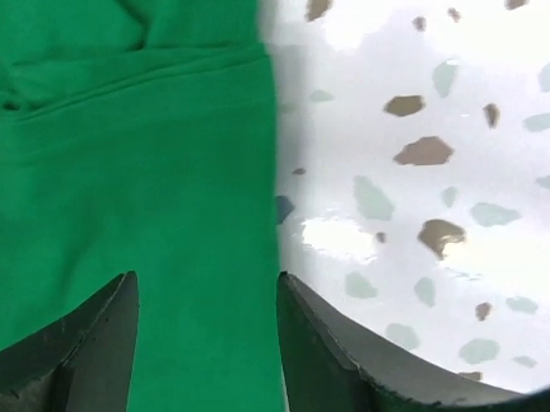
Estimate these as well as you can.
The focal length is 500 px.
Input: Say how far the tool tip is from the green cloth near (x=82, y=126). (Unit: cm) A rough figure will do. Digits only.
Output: 10
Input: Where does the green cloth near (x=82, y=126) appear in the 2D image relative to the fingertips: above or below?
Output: above
